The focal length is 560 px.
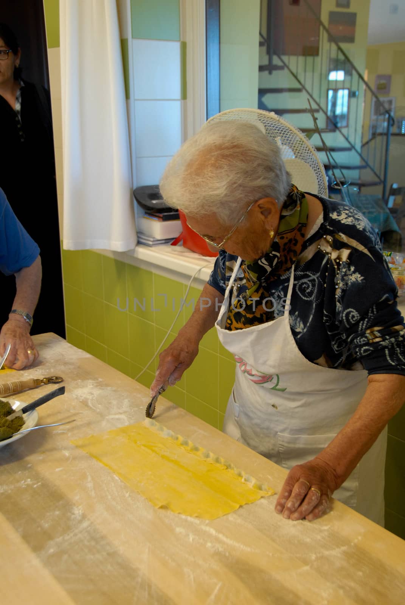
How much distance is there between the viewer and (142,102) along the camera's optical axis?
2479 mm

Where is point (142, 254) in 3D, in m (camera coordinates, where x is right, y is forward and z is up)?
(-0.26, 2.46, 0.21)

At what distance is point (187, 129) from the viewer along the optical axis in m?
2.63

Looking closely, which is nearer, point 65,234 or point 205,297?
point 205,297

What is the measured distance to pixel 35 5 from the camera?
293cm

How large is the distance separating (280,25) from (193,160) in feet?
4.40

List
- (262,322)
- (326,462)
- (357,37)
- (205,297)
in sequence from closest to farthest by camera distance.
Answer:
(326,462) → (262,322) → (205,297) → (357,37)

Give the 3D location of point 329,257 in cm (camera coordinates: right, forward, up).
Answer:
(27, 117, 9)

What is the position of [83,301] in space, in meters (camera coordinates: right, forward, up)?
(-0.66, 3.09, 0.00)

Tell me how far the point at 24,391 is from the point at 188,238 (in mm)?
1109

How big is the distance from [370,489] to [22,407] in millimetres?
923

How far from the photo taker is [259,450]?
1482mm

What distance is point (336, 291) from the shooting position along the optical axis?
115cm

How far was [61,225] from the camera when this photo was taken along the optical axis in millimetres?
3125

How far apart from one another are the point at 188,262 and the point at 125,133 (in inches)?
26.2

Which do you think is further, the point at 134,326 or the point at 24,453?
the point at 134,326

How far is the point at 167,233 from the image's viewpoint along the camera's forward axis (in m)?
2.46

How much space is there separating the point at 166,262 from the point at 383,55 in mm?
1085

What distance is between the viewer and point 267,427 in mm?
1438

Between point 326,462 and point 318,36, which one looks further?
point 318,36

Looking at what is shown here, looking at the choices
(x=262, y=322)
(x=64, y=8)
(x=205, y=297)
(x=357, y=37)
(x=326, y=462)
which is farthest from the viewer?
(x=64, y=8)

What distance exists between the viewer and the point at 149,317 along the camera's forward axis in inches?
102

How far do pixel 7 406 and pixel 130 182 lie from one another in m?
1.46
